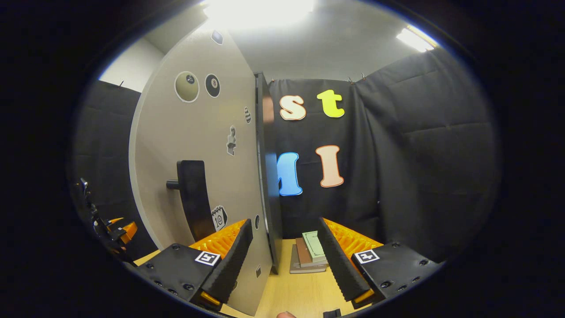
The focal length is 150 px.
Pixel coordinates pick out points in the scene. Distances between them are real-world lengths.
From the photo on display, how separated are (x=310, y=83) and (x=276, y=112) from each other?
1.304ft

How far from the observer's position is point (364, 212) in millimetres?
742

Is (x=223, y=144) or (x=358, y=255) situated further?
(x=223, y=144)

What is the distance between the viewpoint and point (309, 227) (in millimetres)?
793

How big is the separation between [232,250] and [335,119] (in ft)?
3.060

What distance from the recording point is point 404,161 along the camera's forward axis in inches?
21.01

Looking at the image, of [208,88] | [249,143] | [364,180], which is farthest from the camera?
[364,180]

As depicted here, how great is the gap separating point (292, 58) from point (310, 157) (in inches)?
39.40

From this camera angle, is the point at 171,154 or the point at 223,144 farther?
the point at 223,144

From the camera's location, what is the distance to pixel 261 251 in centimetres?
29.2

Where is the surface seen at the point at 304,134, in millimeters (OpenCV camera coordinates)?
(130, -195, 833)

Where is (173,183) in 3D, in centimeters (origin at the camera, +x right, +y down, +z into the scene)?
(-10.1, 2.3, 10.0)

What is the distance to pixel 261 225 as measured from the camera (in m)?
0.327

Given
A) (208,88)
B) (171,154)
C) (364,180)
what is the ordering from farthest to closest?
(364,180), (208,88), (171,154)

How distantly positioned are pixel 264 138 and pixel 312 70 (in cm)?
99.1

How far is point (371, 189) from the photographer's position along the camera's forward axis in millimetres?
724

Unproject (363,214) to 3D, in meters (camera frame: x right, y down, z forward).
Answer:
(0.513, 0.378, 0.743)

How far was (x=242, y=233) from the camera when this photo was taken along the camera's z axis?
11.0cm

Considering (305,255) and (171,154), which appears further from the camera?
(305,255)

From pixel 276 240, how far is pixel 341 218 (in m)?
0.567

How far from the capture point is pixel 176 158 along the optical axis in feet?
0.372

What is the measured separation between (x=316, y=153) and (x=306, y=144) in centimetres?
8.5

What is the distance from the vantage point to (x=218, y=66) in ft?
0.566
